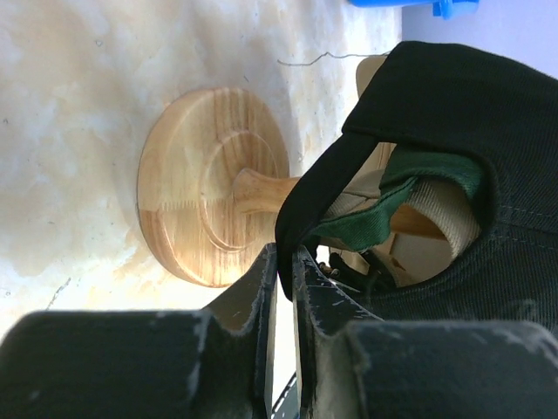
(1) Which is positioned closer to the gripper's fingertips, the tan cap at (x=446, y=217) or the black cap at (x=453, y=105)?
Solution: the tan cap
(2) Is the dark green cap at (x=403, y=195) to the left or right of the gripper in the image?
Solution: right
(3) Is the dark green cap at (x=403, y=195) down or up from the black cap at (x=453, y=105), going by the image?
Solution: down
